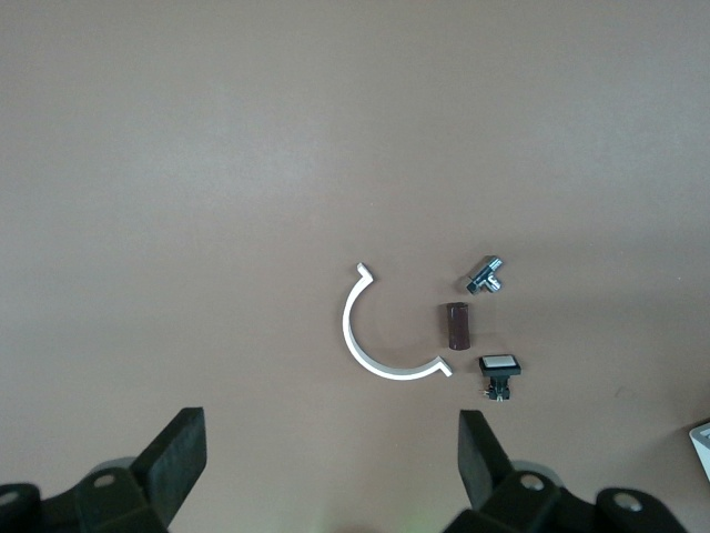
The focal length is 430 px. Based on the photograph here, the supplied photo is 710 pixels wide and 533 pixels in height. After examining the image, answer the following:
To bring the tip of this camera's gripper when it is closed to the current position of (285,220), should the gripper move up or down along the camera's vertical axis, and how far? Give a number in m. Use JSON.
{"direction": "up", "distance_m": 0.133}

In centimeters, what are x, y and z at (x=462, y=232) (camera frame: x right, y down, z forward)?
(14.1, -5.3, 58.7)

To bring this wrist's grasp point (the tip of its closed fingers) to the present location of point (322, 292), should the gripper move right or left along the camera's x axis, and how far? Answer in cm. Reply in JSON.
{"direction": "left", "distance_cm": 4.1}

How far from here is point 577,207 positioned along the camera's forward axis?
57.1cm

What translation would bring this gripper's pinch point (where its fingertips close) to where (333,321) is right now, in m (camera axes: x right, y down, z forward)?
(-0.026, 0.010, 0.456)

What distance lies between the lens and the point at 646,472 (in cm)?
62.7

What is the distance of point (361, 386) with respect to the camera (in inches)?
24.96

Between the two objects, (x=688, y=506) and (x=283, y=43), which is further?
(x=688, y=506)

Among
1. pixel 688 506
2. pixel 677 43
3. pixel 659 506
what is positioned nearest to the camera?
pixel 659 506

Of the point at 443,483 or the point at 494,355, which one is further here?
the point at 443,483

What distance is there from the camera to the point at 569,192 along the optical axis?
569 mm

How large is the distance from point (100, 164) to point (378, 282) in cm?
42.8

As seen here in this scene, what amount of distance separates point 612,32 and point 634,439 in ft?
1.823

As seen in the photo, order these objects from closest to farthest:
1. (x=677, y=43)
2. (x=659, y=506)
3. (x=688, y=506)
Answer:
(x=659, y=506)
(x=677, y=43)
(x=688, y=506)

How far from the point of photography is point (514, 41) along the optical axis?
1.778 feet

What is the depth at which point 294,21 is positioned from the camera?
1.822ft

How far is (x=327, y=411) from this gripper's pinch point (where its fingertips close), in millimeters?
503

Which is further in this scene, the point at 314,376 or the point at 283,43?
the point at 314,376

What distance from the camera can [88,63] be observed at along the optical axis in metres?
0.581

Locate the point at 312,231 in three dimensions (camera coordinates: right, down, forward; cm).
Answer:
(-6.4, -5.5, 60.0)

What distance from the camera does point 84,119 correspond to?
0.594 m

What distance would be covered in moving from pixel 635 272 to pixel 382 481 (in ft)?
1.555

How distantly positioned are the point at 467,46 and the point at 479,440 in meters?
0.549

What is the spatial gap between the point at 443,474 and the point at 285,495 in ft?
0.815

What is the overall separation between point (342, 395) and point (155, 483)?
0.539 meters

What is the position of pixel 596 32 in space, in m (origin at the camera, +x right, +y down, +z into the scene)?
(0.298, -0.299, 0.534)

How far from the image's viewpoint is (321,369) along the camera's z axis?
24.94 inches
